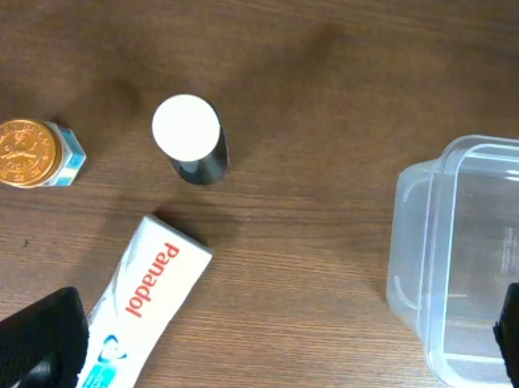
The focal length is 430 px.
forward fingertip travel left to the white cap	11.0 centimeters
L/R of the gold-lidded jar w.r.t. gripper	Left
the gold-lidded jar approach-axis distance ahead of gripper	14.7 centimeters
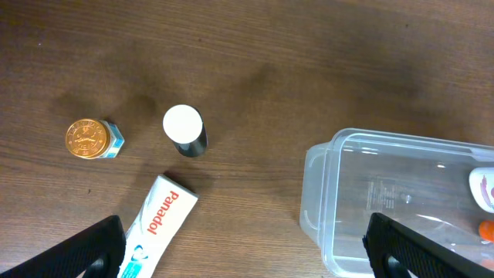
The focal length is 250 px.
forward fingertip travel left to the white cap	11.0 centimeters
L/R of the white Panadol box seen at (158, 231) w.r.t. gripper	Left
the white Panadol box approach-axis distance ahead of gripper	12.2 centimeters
